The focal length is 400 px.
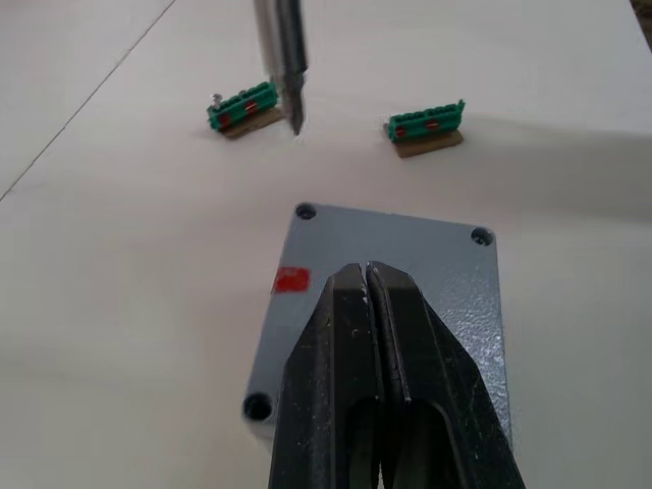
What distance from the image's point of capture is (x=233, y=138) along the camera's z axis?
0.797ft

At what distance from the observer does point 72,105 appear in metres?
0.257

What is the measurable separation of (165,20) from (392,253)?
0.300 m

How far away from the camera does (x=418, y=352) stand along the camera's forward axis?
0.063 metres

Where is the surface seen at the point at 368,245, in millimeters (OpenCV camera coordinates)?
(14, 0, 133)

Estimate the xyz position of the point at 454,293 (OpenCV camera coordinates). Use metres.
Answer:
(0.040, 0.016, 0.124)

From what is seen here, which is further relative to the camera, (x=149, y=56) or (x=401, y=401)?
(x=149, y=56)

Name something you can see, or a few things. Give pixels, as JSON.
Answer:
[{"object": "lid", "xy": [391, 260]}]

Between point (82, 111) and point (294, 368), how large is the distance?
0.264 meters

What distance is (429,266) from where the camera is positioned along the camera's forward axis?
0.424ft

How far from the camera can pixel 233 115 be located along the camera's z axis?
238 mm

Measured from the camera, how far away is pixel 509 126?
0.831 ft

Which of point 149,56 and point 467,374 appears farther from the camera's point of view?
point 149,56

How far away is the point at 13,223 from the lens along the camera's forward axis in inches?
8.00

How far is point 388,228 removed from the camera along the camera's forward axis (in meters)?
0.137

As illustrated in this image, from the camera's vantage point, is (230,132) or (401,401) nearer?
(401,401)

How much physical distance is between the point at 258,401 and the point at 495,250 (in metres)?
0.089

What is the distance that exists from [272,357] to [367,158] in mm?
153
